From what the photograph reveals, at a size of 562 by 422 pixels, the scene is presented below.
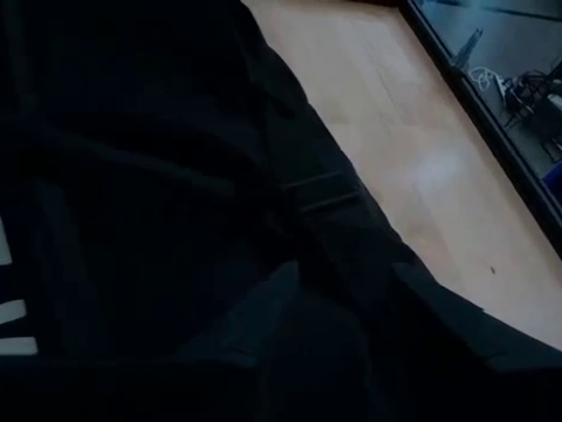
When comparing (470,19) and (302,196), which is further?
(470,19)

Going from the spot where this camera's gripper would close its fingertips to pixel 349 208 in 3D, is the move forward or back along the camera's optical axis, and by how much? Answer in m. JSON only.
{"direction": "forward", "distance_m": 0.133}

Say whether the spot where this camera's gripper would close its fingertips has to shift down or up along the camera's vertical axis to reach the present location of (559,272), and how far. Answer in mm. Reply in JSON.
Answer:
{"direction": "down", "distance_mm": 41}

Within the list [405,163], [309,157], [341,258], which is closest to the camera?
[341,258]

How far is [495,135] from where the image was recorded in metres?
0.430

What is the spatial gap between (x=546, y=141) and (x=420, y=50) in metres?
2.139

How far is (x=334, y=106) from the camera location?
1.349ft

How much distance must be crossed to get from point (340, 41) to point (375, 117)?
13.8cm

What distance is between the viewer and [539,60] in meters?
2.764

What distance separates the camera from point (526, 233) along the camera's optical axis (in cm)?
37.0

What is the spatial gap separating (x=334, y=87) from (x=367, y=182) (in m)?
0.136

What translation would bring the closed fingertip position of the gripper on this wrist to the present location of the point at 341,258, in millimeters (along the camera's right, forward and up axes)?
(16, 100, -7)

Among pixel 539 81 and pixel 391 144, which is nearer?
pixel 391 144

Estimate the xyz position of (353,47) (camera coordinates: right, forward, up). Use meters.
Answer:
(0.094, 0.486, 0.212)

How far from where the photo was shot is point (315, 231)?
218 millimetres

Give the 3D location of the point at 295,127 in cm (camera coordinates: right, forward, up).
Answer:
(1.1, 28.2, 6.2)

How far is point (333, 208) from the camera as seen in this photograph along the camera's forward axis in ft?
0.778

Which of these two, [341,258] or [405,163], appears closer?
[341,258]

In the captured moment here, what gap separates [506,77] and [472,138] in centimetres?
257.0

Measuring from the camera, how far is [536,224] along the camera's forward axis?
1.250 feet

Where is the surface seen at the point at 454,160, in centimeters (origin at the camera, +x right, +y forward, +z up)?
(19.4, 40.8, 5.7)

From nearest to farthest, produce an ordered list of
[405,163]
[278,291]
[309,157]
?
[278,291] → [309,157] → [405,163]

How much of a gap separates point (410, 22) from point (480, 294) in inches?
16.85

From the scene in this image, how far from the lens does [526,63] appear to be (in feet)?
8.781

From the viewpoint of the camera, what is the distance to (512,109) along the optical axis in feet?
7.437

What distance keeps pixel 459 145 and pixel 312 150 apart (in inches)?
9.39

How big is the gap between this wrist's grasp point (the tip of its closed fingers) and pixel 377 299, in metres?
0.097
